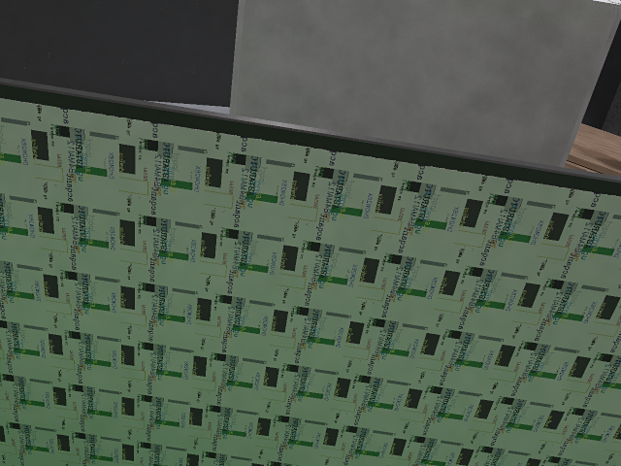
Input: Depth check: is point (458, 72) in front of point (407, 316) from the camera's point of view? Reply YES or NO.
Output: NO
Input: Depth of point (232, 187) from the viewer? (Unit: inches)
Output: 15.0 inches
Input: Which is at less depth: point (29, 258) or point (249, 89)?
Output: Point (29, 258)
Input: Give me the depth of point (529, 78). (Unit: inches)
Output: 22.0 inches
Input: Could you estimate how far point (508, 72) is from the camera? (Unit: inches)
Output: 22.0 inches
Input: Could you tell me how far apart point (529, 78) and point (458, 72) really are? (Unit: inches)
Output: 2.4 inches
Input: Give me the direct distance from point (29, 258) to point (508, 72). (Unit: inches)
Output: 16.0 inches
